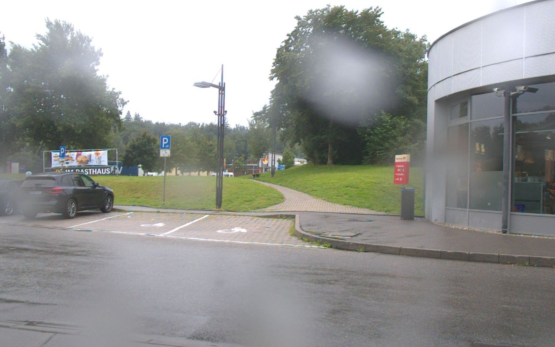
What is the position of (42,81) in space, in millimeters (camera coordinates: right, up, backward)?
(-24967, 9378, -57249)

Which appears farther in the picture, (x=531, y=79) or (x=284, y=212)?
(x=284, y=212)

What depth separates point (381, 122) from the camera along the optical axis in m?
42.0

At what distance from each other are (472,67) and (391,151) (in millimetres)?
25633

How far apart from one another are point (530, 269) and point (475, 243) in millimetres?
1871

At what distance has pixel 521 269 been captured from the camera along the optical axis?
9.33m

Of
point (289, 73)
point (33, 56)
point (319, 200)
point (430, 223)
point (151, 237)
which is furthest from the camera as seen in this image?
point (33, 56)

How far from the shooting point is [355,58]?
136ft

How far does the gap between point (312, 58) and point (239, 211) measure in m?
29.1

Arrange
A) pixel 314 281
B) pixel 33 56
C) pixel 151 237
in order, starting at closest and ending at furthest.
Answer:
pixel 314 281, pixel 151 237, pixel 33 56

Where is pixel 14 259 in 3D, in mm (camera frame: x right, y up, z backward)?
(-4751, -1487, -9718)

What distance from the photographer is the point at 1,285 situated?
7525mm

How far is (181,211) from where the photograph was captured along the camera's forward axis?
72.6 feet

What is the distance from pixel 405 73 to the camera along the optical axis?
4280 centimetres

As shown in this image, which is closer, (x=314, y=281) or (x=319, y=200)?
(x=314, y=281)

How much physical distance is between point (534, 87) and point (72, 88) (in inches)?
1731

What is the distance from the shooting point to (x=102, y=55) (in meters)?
54.2

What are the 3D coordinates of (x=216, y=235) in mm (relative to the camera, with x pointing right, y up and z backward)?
(-1635, -1578, -14455)

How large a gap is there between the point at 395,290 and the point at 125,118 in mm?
51189

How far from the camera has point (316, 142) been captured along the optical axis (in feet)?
161

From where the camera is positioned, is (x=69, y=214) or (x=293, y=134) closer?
(x=69, y=214)

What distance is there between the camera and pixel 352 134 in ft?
165

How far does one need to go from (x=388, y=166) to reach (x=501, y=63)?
2591 cm
